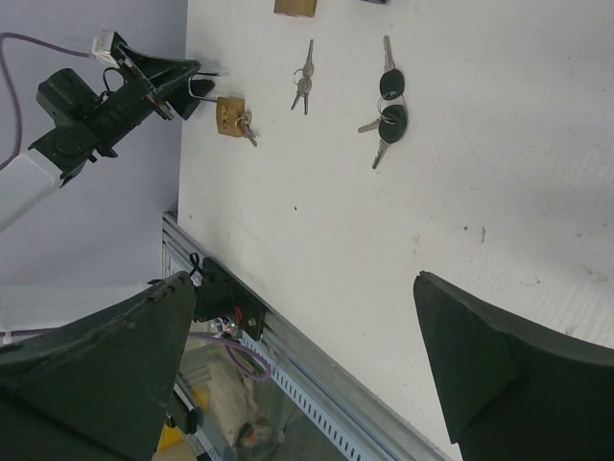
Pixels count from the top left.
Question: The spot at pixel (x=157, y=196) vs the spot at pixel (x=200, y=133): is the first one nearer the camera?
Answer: no

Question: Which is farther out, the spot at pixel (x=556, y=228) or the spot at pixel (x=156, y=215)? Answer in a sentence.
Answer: Between the spot at pixel (x=556, y=228) and the spot at pixel (x=156, y=215), the object deeper in the scene is the spot at pixel (x=156, y=215).

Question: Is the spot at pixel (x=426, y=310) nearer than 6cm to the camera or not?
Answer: no

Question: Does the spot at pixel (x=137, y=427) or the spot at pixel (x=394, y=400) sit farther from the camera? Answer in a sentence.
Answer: Of the pair the spot at pixel (x=137, y=427) and the spot at pixel (x=394, y=400), the one farther out is the spot at pixel (x=394, y=400).

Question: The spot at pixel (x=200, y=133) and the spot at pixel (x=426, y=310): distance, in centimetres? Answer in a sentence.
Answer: The real-world distance between the spot at pixel (x=200, y=133) and the spot at pixel (x=426, y=310) is approximately 63.4cm.

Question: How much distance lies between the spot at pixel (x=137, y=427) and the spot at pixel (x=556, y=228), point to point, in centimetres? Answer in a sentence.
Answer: Going straight from the spot at pixel (x=137, y=427) to the spot at pixel (x=556, y=228) covers 30.6cm.

